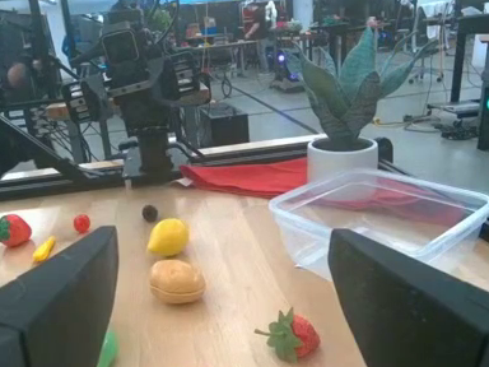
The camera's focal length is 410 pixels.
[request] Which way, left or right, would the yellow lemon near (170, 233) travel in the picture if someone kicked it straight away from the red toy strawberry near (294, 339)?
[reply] left
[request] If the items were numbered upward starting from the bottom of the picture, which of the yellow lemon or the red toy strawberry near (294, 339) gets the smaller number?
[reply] the red toy strawberry
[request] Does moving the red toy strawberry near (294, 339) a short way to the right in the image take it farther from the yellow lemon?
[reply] yes
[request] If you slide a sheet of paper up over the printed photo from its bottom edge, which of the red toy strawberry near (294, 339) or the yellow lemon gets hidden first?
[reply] the red toy strawberry
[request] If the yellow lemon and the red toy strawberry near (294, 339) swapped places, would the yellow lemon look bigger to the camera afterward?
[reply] yes
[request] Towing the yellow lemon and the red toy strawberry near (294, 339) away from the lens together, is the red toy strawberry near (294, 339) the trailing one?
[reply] yes
